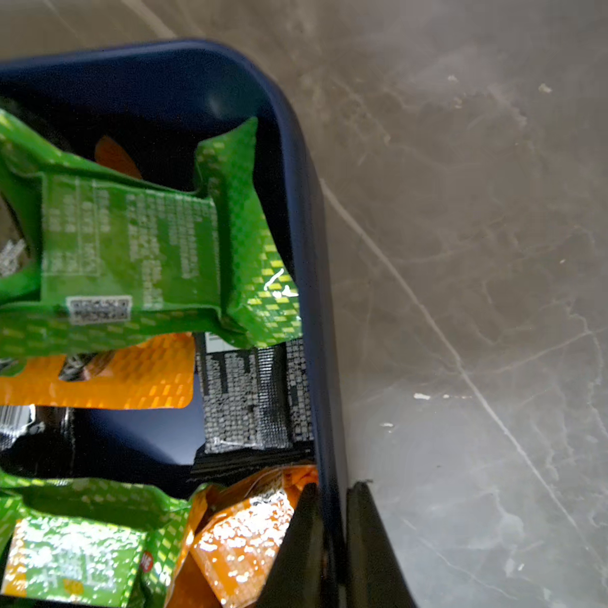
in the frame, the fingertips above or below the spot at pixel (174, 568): Above.
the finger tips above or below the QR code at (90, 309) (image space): Below.
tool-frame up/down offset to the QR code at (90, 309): 4.8 centimeters up.
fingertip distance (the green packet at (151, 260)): 7.8 centimeters.
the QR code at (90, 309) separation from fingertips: 7.9 centimeters.
